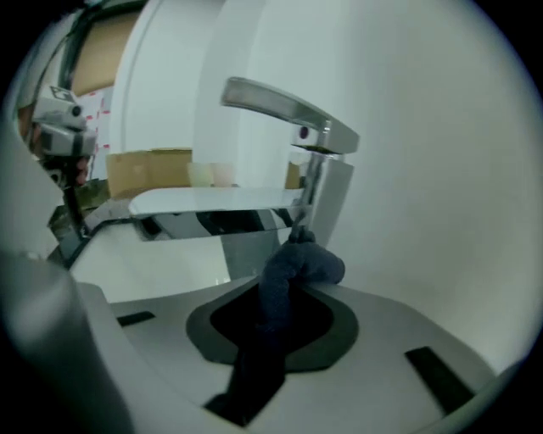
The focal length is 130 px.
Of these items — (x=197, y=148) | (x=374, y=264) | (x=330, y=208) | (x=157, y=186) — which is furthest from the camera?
(x=157, y=186)

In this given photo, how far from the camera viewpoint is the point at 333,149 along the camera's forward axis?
7.3cm

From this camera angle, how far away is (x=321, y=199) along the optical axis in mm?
87

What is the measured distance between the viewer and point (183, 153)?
64.7 cm

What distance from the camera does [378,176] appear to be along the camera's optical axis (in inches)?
4.29

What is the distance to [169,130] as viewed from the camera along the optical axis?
1.839ft

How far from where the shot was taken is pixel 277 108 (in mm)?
60

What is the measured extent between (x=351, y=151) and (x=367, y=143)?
0.065 m

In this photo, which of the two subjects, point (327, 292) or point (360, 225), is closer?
point (327, 292)

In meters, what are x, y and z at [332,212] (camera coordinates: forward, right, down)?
(0.099, 0.049, -0.002)

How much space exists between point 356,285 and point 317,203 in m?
0.134

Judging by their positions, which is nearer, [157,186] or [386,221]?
[386,221]

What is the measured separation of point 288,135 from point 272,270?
249 mm

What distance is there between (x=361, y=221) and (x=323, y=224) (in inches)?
2.73

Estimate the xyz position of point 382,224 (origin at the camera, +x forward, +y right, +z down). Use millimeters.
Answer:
(111, 115, 10)

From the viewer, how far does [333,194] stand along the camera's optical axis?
0.298 feet

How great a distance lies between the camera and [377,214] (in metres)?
0.115
